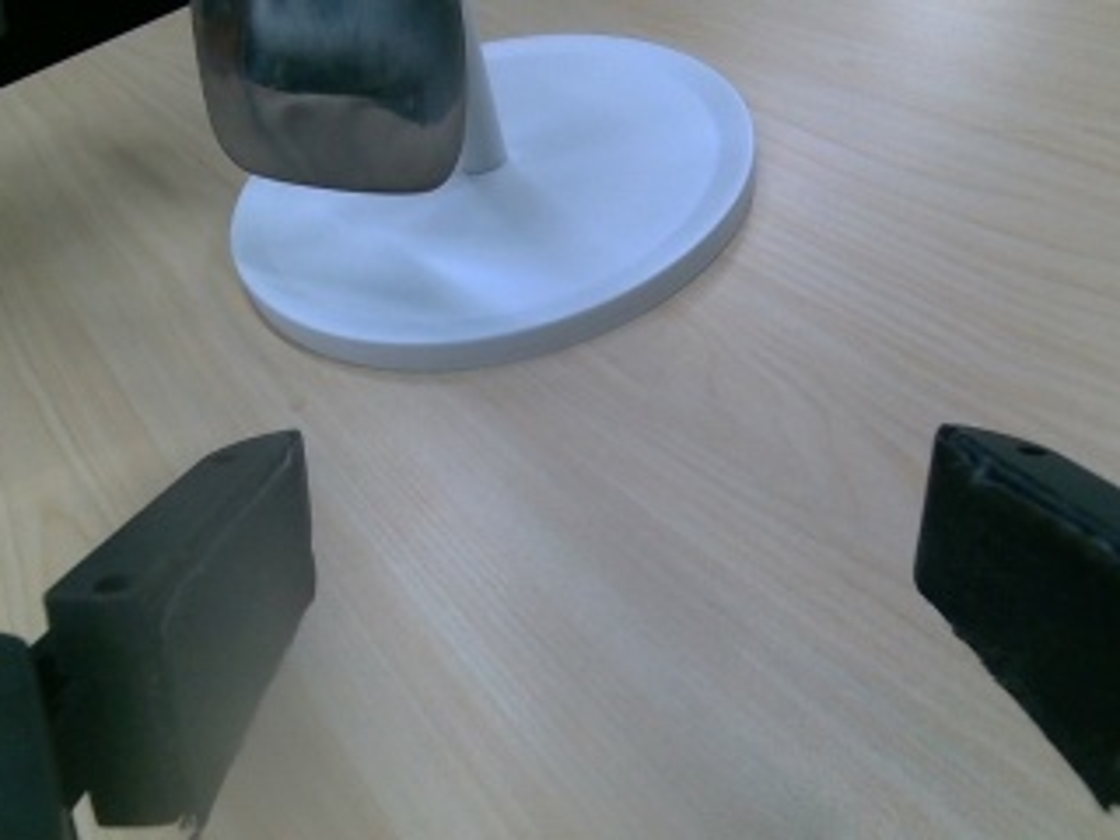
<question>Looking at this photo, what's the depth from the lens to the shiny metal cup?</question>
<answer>Approximately 213mm.</answer>
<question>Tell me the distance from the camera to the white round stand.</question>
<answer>Approximately 286mm.</answer>
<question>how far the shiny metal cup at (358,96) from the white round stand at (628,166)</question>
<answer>Approximately 111mm.</answer>
